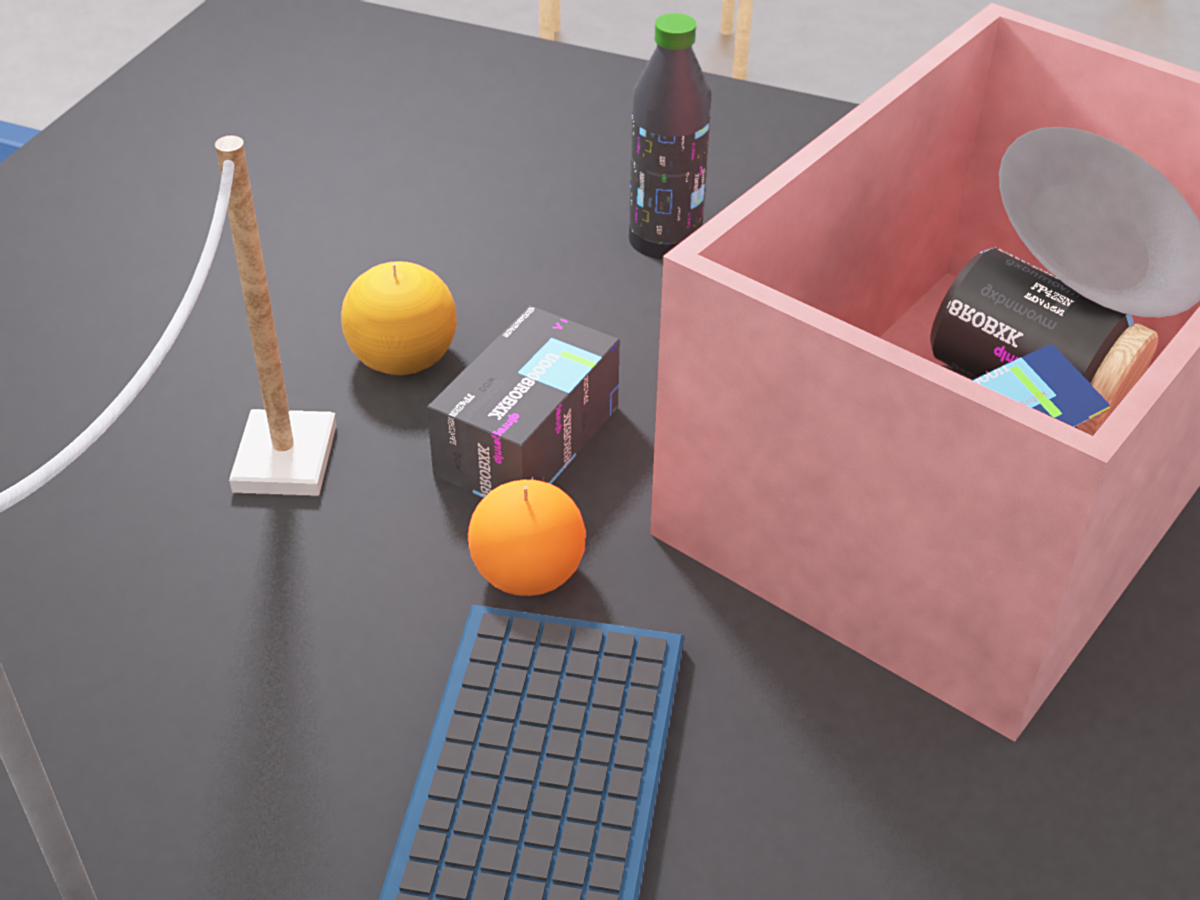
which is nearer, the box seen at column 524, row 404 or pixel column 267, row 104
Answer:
box seen at column 524, row 404
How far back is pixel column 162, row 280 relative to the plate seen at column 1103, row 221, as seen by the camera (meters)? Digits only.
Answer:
0.227
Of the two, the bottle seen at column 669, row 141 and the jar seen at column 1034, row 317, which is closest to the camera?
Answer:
jar
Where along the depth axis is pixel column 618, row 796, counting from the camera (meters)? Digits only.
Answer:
0.825
